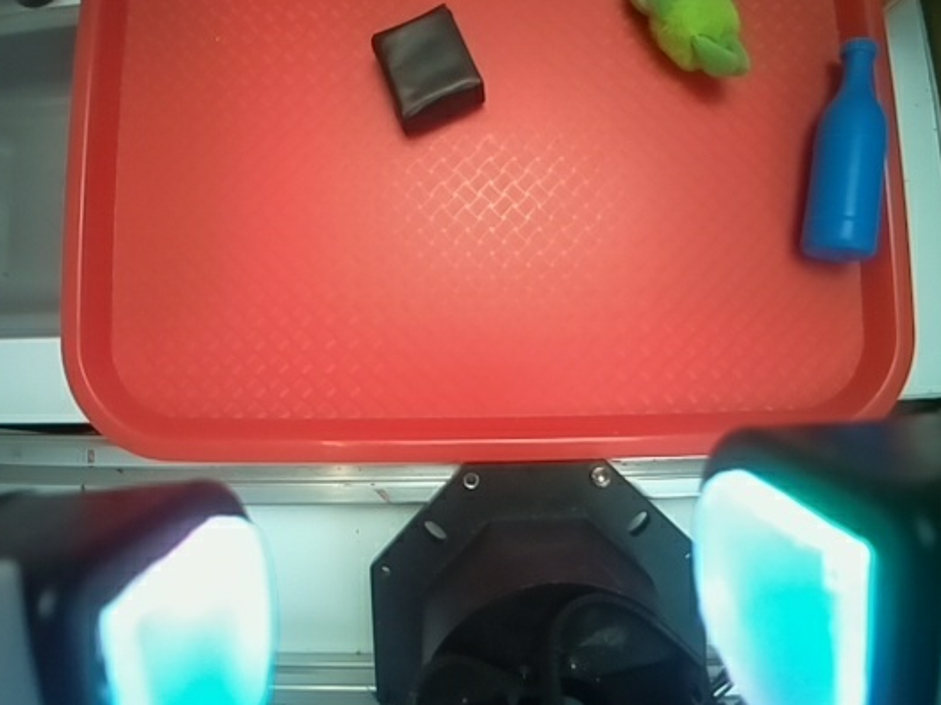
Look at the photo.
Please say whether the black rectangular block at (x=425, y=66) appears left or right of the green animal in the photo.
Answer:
left
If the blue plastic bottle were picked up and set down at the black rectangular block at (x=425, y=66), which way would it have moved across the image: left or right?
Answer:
left
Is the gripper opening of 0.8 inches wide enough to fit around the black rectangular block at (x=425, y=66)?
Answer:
no
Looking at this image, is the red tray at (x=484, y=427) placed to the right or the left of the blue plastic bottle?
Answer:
left
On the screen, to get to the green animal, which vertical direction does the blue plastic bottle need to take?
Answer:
up
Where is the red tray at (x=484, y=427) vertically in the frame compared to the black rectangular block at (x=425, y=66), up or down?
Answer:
down
